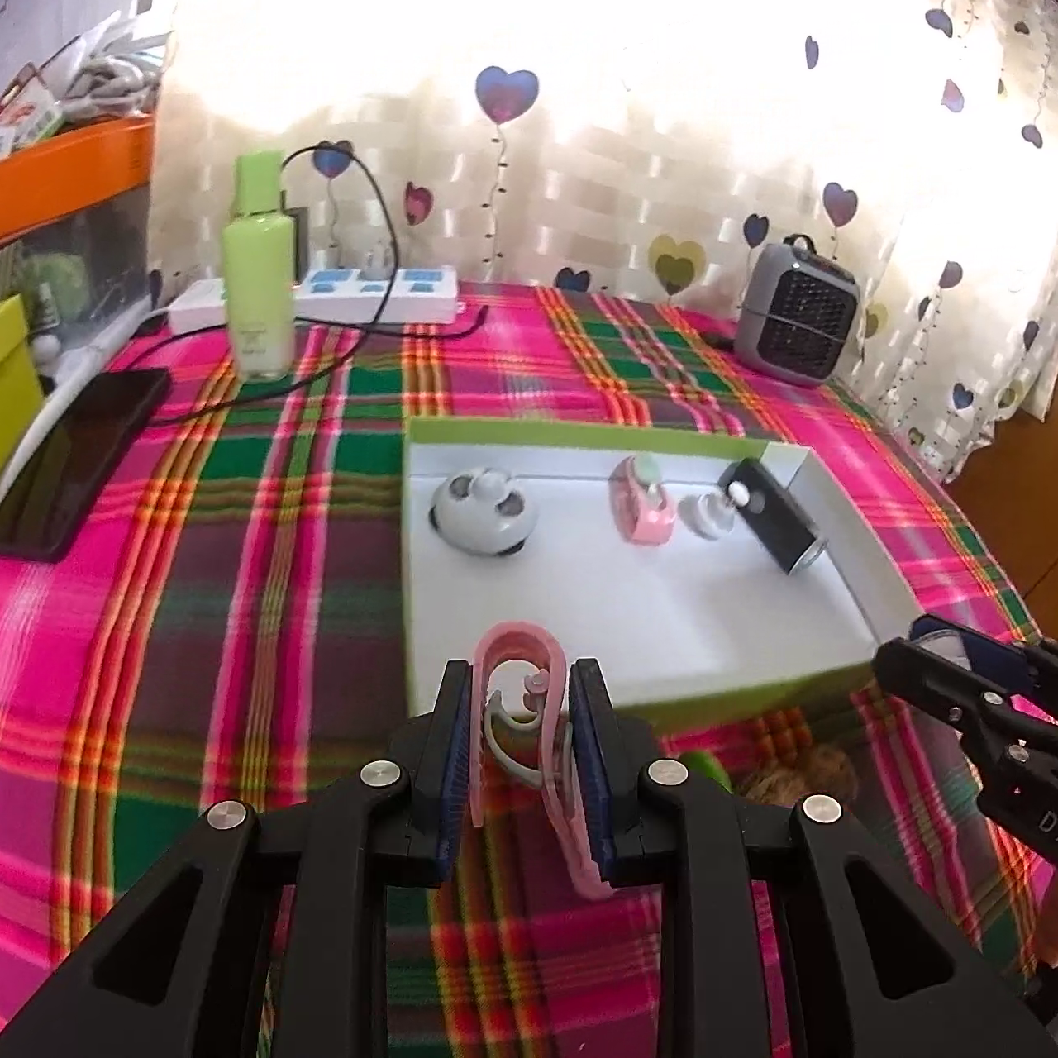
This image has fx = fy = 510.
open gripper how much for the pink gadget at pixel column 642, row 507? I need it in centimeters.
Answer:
2.8
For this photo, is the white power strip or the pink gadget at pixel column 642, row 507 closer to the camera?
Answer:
pink gadget
